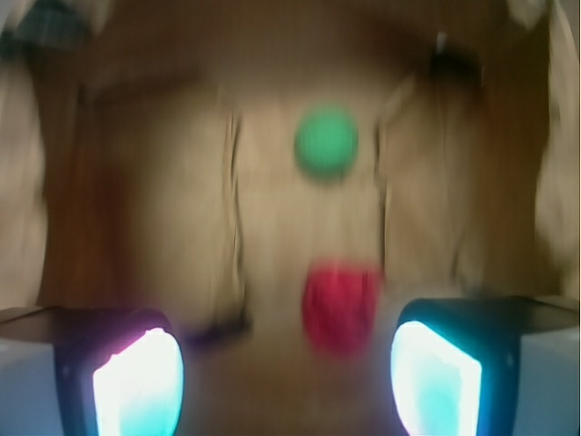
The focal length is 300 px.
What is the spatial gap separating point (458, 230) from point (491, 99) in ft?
0.297

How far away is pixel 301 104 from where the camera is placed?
20.5 cm

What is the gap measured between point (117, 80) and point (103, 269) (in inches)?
4.78

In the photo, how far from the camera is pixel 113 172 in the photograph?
0.636 ft

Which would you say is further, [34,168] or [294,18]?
[294,18]

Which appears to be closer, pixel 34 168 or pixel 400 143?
pixel 34 168

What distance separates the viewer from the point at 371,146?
20.9cm

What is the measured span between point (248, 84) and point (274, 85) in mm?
18

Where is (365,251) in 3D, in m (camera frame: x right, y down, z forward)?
(0.063, 0.020, 0.210)

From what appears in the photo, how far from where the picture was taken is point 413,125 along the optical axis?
207 millimetres

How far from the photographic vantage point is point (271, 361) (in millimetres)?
207

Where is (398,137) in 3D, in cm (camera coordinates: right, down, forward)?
(8.7, -6.0, 20.8)

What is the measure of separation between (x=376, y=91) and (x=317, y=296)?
14.6cm

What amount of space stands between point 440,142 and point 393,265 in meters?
0.094

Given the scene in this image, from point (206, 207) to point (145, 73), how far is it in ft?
0.306

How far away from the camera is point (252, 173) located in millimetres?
205

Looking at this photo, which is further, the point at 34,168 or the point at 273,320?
the point at 273,320

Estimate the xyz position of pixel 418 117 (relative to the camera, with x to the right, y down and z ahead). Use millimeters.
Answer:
(101, -74, 206)

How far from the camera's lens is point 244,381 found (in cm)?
20.6

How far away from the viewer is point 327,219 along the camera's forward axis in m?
0.209

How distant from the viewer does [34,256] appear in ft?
0.293
